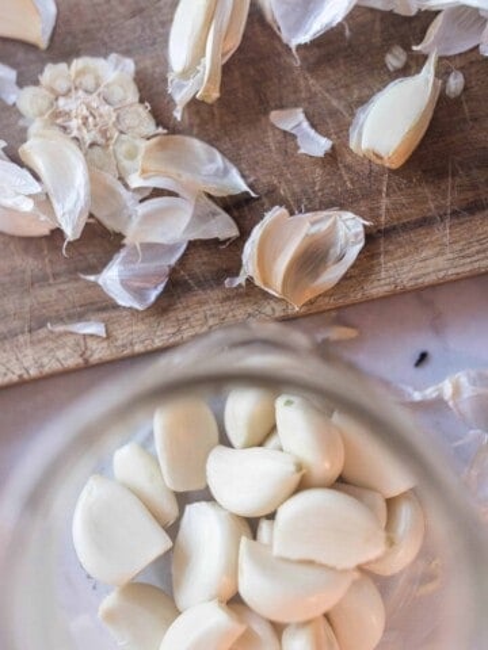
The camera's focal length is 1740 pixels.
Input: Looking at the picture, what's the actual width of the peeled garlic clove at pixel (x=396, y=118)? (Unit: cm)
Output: about 1.7 cm
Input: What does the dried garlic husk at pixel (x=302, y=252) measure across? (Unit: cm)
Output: about 2.5 cm
